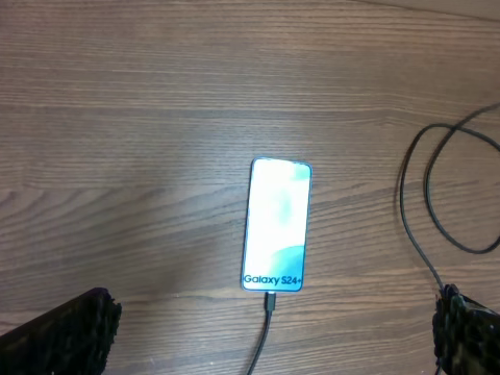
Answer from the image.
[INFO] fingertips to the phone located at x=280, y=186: 323 millimetres
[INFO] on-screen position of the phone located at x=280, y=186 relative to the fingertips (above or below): above
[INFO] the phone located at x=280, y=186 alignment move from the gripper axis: right: 1 millimetre / down: 110 millimetres
